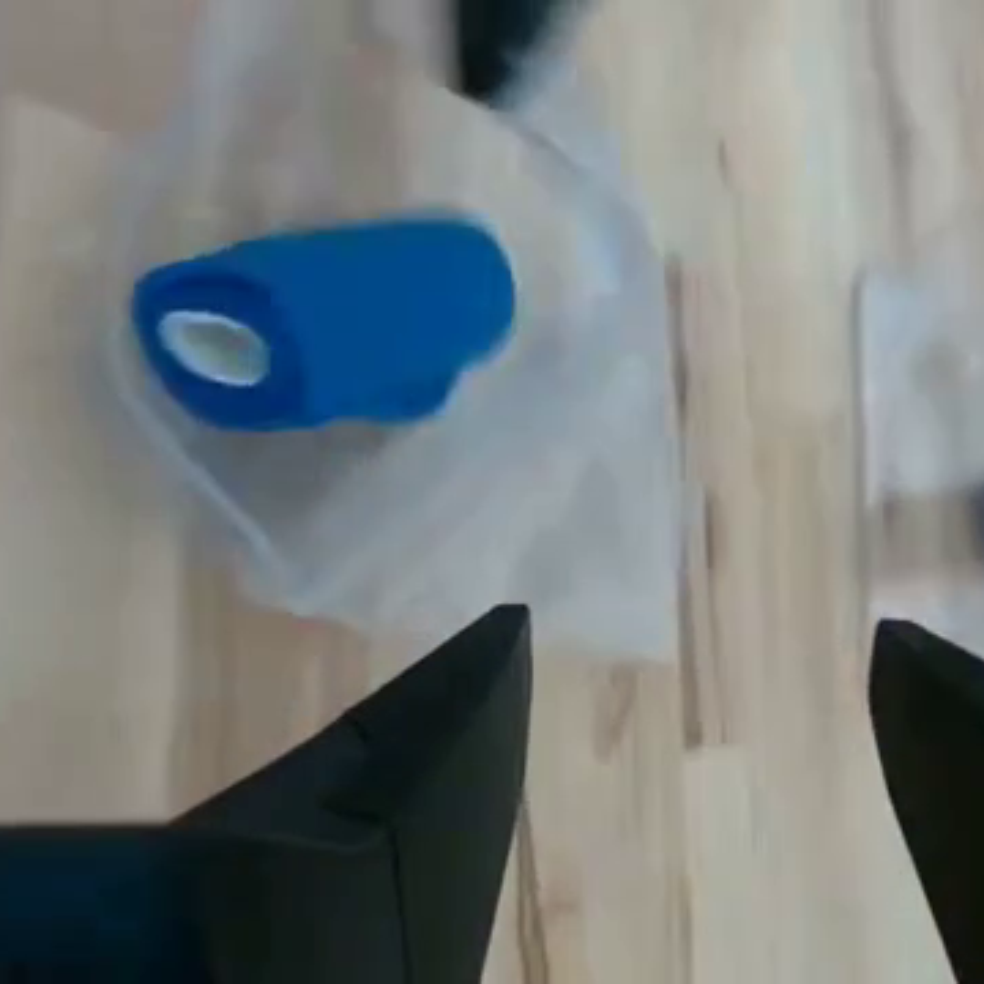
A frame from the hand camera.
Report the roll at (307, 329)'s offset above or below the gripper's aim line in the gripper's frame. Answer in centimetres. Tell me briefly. Move the gripper 2.3 cm up.
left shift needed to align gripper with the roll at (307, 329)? yes
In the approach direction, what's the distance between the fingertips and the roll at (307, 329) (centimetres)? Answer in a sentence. The along-axis distance from the fingertips to the roll at (307, 329) works out to 9.1 cm.
